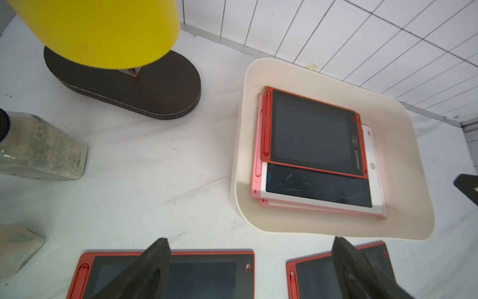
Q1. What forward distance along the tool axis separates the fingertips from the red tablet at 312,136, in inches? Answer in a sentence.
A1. Ignoring sideways offset, the red tablet at 312,136 is ahead of the fingertips along the gripper's axis by 10 in.

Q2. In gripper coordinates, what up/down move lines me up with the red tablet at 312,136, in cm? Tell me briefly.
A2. Move 4 cm down.

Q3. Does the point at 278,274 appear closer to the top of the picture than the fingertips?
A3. No.

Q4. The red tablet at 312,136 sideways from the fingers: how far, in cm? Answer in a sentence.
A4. Taken left-right from the claw, the red tablet at 312,136 is located 13 cm to the right.

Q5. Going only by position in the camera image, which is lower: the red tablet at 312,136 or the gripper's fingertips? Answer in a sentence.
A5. The gripper's fingertips are lower in the camera image.

